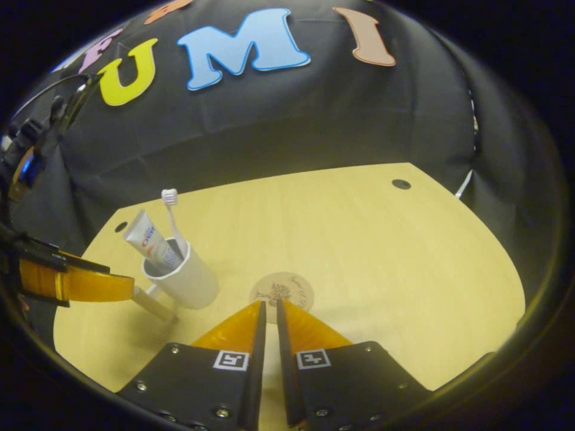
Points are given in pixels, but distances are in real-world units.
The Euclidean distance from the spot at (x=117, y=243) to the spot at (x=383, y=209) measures 0.70 m.
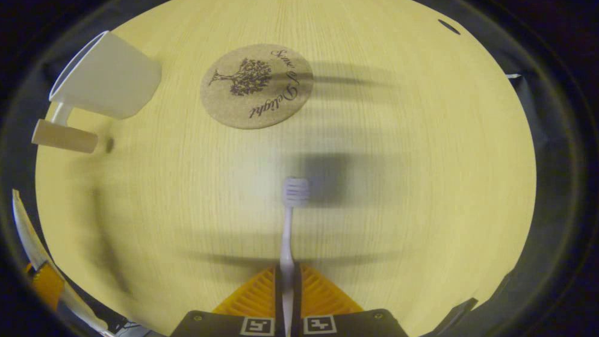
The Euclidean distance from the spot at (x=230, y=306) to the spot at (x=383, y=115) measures 0.22 m.
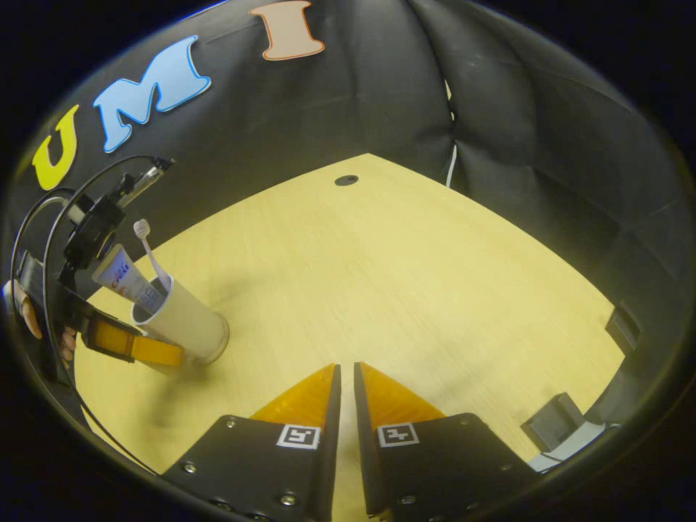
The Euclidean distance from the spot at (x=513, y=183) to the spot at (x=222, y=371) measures 0.78 m.
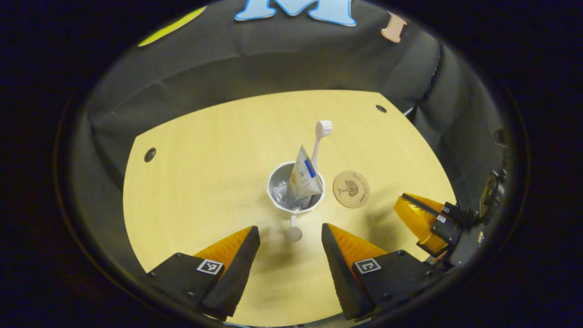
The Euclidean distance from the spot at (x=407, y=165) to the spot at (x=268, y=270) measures 0.50 m.
